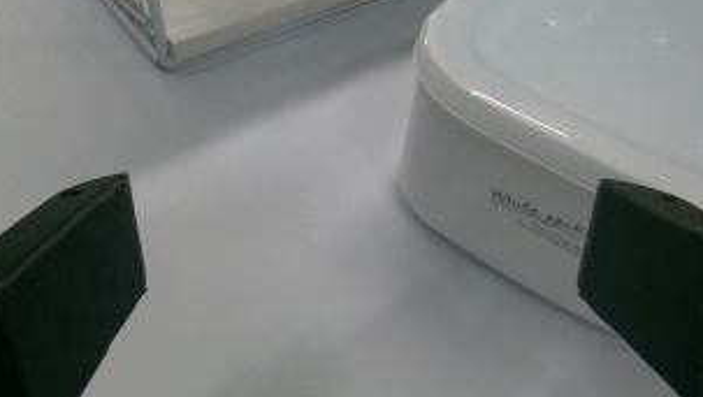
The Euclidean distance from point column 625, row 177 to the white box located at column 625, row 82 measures 37 mm.
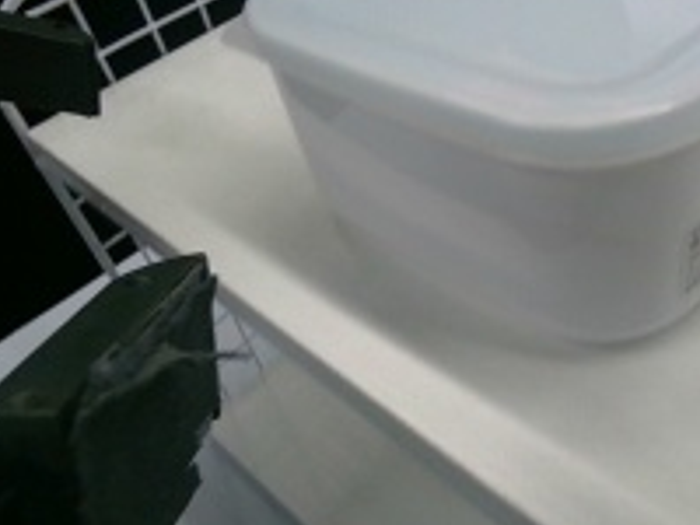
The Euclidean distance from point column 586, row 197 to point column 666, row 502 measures 58 mm.
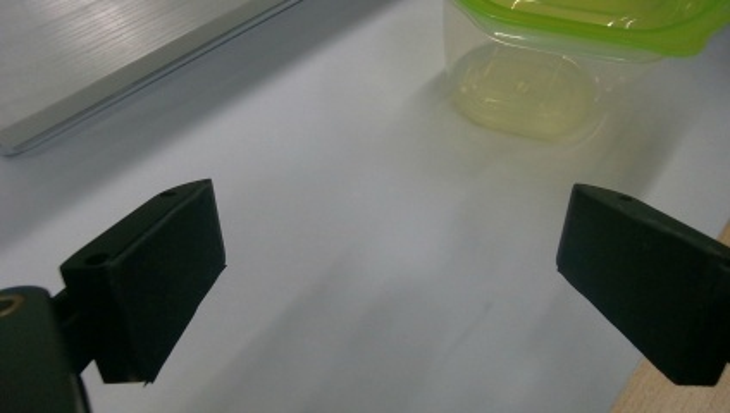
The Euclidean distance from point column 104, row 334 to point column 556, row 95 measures 201 mm.
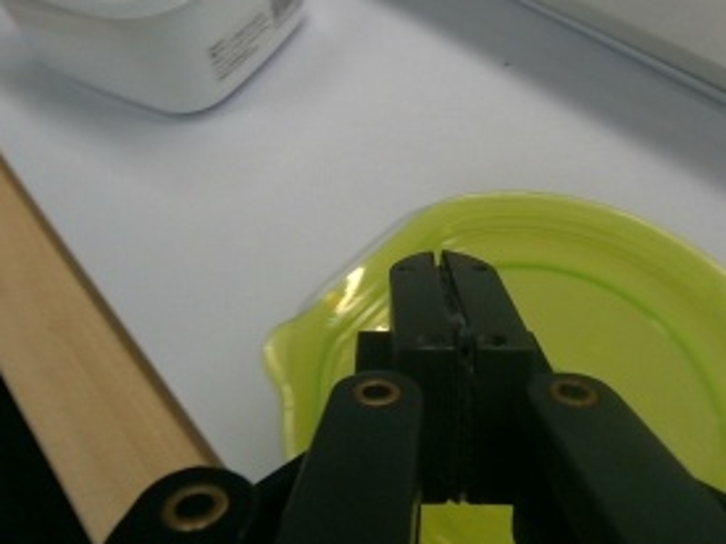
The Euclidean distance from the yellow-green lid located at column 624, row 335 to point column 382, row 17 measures 204 mm.
